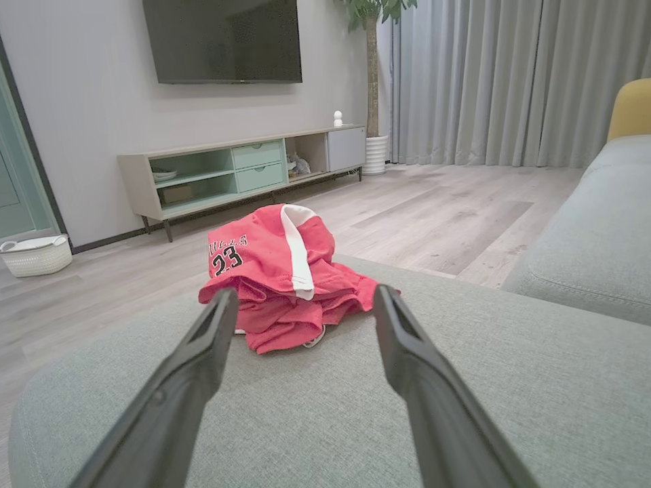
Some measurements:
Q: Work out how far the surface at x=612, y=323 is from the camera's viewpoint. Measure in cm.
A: 35.3 cm
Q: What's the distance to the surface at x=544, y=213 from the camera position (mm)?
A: 1920 mm
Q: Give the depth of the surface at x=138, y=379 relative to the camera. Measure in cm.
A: 31.7 cm
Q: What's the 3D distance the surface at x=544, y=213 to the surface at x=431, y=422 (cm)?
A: 220.2 cm
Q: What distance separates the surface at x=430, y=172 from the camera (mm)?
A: 3378 mm
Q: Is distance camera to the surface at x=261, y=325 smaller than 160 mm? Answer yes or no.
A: No
